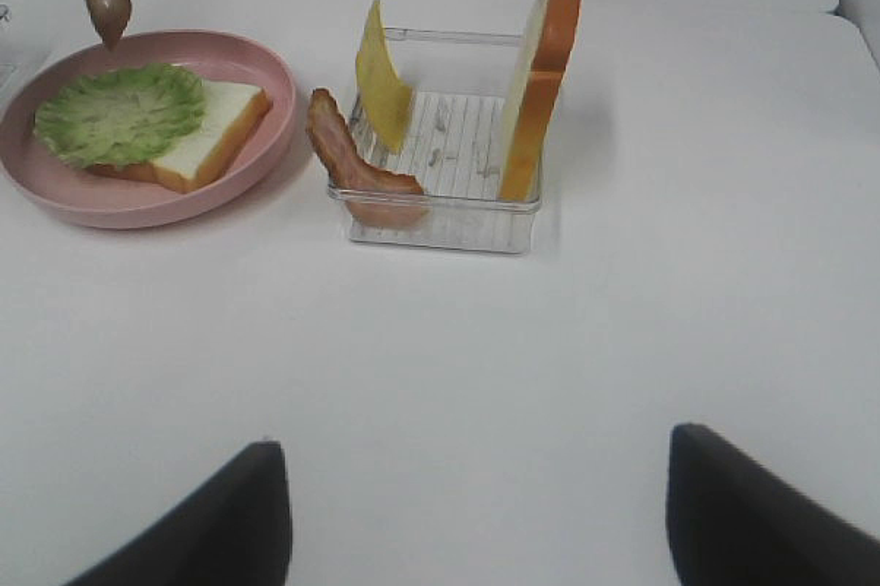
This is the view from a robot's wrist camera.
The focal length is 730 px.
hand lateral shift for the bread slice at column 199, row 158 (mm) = 172 to the left
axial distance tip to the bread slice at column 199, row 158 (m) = 0.40
